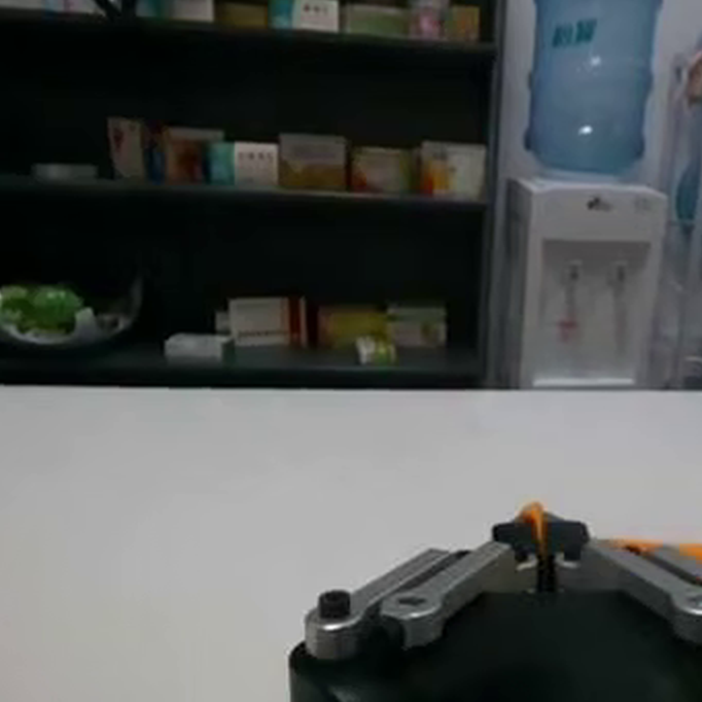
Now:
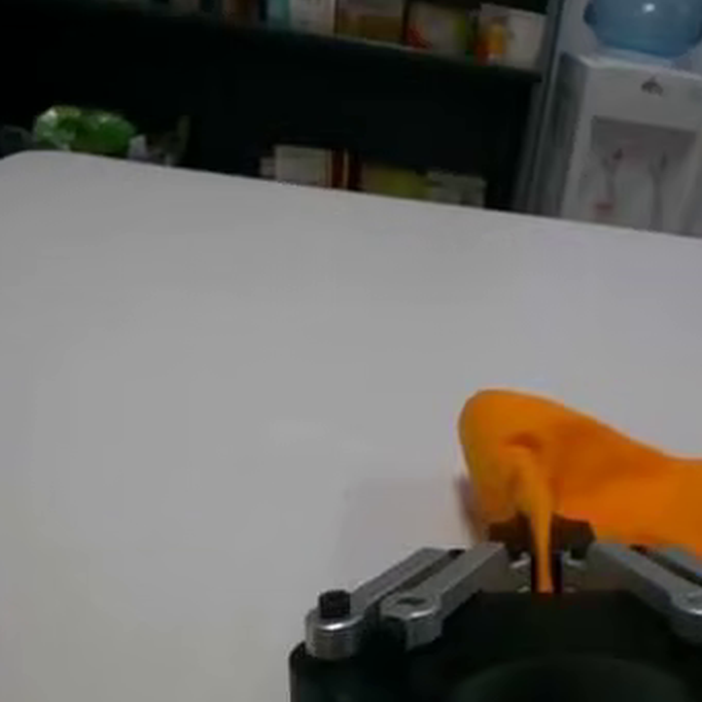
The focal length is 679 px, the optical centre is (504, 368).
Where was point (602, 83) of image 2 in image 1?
[547, 206]
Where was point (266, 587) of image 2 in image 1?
out of view
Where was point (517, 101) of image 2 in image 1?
[469, 230]
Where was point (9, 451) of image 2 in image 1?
out of view
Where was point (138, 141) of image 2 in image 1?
[85, 313]
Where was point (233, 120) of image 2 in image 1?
[187, 278]
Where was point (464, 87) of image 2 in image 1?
[415, 221]
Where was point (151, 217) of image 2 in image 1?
out of view
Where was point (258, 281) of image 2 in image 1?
[86, 548]
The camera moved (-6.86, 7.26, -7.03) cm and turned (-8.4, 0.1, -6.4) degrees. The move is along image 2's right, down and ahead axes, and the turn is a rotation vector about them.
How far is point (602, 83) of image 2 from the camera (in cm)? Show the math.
Same point in image 1: (547, 206)
Lens distortion: small
Corrected for the turn = (547, 206) rotated by (8.4, -0.1, 6.4) degrees = (572, 103)
Shift in x = 572 - 602 = -30 px
Pixels from centre = 572 - 504 = 68 px
Depth = (focal length * move right - pixels from centre * move ahead) / shift = (679 * (-6.86) - 68 * (-7.03)) / (-30) = (-4657.94 - (-478.04)) / (-30) = -4179.9 / (-30) = 139.3 cm
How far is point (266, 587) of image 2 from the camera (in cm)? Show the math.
Same point in image 1: out of view, so can't triangulate
Depth by eye: about 22.3 cm
